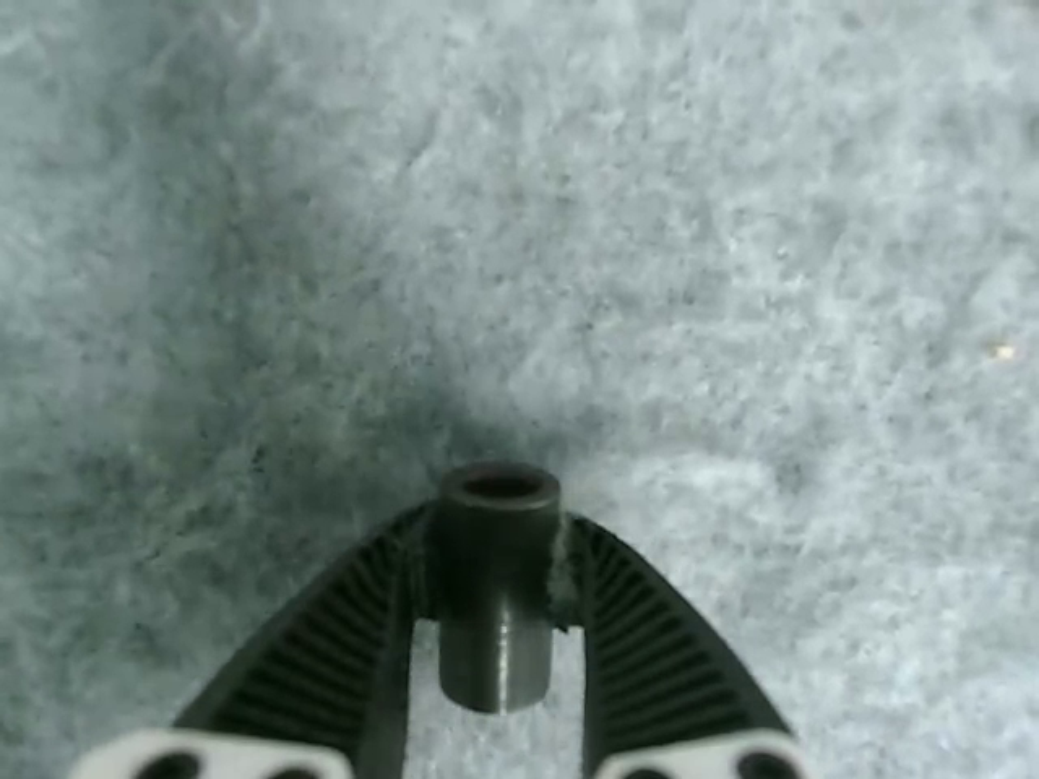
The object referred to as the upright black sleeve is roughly 36 mm long.
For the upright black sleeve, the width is 23 mm.
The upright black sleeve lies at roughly 103 mm from the camera.
